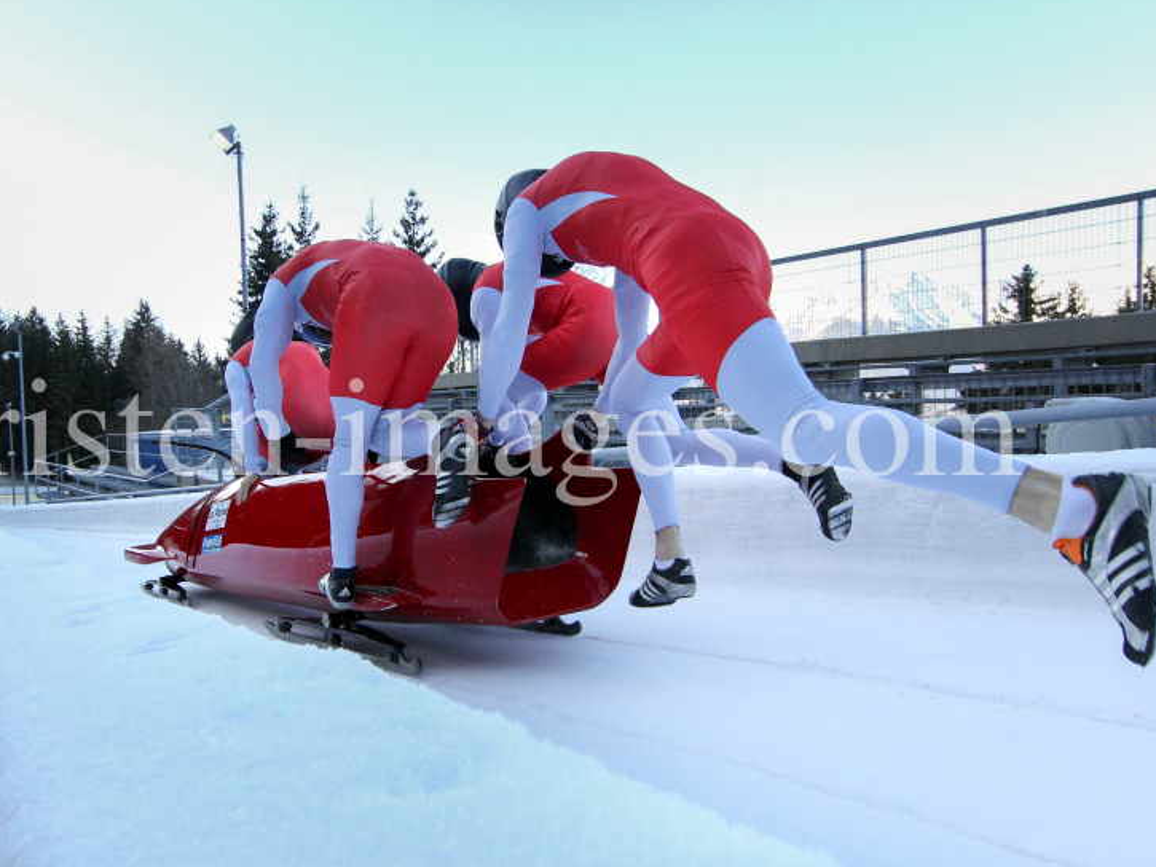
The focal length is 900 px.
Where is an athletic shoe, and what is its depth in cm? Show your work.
Position in the image: (1121, 558)
Edge pixels: (1105, 474), (1142, 665)
Apparent size = √((1142 − 1105)² + (665 − 474)²) = 195 px
True size ≈ 29.3 cm
Distance = focal length × true size / apparent size = 900 × 29.3 / 195 = 135.2 cm
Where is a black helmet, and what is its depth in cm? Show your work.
Position in the image: (503, 214)
Edge pixels: (509, 177), (554, 278)
Apparent size = √((554 − 509)² + (278 − 177)²) = 111 px
True size ≈ 29.9 cm
Distance = focal length × true size / apparent size = 900 × 29.9 / 111 = 242.4 cm
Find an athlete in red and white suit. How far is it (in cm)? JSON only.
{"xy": [753, 364], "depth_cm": 156.9}
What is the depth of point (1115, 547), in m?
1.346
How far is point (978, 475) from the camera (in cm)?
140.7
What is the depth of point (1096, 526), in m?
1.343
